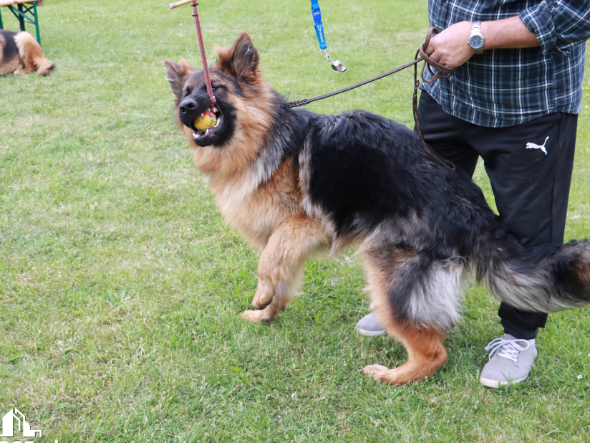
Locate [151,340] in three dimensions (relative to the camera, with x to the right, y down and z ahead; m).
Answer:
(-0.89, 0.74, 3.20)

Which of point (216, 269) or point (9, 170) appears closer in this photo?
point (216, 269)

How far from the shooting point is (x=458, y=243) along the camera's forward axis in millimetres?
2743

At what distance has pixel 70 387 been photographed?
2.78m

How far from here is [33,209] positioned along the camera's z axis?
4597 millimetres

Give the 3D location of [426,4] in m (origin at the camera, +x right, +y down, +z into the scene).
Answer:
(3.54, -5.86, 14.33)

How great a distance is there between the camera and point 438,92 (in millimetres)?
2863

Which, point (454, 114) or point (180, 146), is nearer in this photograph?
point (454, 114)

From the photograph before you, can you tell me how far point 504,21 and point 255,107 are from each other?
1403 mm

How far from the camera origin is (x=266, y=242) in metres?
3.28

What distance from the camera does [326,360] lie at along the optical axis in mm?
3150

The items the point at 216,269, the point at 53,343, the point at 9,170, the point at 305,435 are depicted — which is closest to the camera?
the point at 305,435

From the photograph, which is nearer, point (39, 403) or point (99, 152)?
point (39, 403)

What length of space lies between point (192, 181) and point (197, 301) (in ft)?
6.28

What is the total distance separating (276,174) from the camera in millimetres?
3121

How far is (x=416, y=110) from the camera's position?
2.92 m

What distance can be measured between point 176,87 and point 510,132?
198cm

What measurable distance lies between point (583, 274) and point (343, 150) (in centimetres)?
131

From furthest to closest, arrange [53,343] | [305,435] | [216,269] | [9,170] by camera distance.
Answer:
[9,170] > [216,269] > [53,343] > [305,435]

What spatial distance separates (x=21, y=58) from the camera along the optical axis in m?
8.66

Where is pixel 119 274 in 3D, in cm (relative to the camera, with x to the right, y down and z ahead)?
(-130, 39, 382)

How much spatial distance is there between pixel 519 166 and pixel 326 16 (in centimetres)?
1107

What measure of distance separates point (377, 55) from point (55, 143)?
598cm
